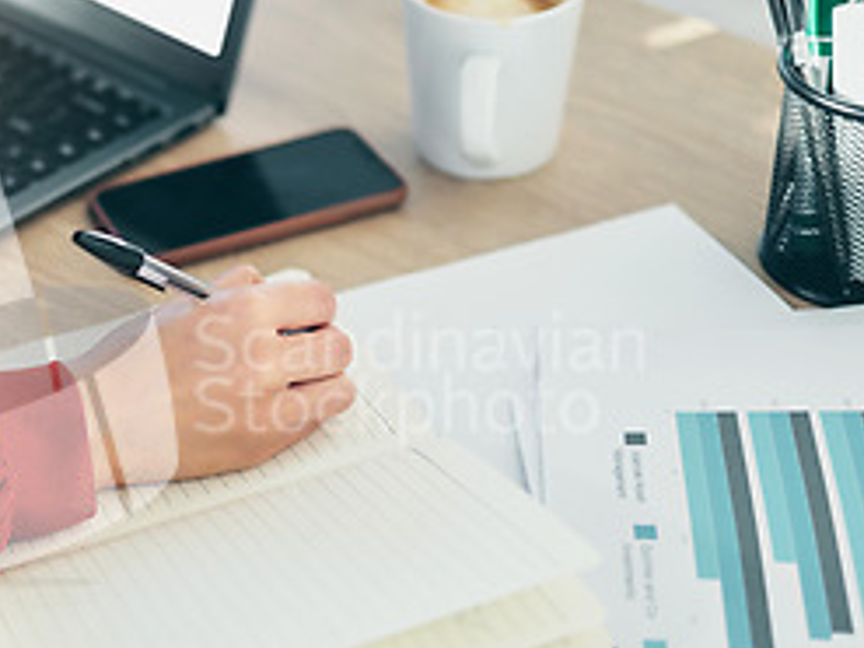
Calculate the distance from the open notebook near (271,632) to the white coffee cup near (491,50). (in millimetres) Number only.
289

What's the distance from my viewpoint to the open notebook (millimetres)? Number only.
700

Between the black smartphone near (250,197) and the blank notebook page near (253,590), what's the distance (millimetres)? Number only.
236

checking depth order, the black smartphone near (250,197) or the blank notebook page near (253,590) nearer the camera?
blank notebook page

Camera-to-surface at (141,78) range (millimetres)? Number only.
961

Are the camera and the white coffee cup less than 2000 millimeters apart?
Yes

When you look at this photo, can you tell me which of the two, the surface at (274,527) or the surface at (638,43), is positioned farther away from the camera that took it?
surface at (638,43)

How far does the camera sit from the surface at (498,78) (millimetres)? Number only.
894

